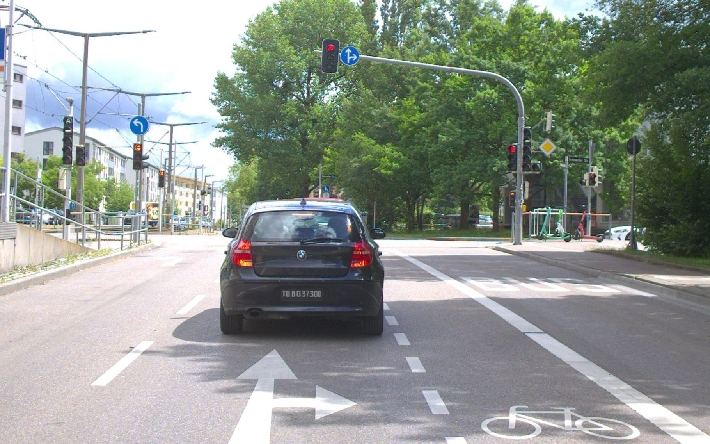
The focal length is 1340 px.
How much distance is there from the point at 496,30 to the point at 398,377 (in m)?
61.3

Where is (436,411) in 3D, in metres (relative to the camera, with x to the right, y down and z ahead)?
(0.58, 1.33, 9.44)

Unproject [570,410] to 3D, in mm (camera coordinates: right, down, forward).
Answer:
(1539, 1333, 9540)

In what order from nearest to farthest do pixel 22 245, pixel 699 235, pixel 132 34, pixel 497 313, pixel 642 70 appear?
1. pixel 497 313
2. pixel 22 245
3. pixel 642 70
4. pixel 699 235
5. pixel 132 34

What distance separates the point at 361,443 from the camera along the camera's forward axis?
8267 mm

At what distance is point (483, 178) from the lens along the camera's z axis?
77.4m

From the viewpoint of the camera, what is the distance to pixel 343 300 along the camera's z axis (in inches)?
525

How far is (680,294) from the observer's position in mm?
20404

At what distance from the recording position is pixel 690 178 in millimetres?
32169

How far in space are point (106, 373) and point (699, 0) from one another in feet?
71.6

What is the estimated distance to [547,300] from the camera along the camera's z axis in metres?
19.2

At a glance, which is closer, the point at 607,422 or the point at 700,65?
the point at 607,422

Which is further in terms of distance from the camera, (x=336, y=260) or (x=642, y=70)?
(x=642, y=70)

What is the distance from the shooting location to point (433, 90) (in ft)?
237

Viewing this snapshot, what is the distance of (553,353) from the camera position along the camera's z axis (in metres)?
12.8

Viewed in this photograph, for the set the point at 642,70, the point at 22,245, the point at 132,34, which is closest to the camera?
the point at 22,245

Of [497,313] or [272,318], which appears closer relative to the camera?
[272,318]

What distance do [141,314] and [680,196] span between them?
19346mm

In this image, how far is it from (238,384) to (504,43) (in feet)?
203

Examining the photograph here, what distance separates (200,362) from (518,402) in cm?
332

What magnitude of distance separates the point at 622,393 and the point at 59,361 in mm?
4933

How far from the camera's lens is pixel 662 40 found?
27093 millimetres

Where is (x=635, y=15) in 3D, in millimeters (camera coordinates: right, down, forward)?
(6211, -4543, 29625)
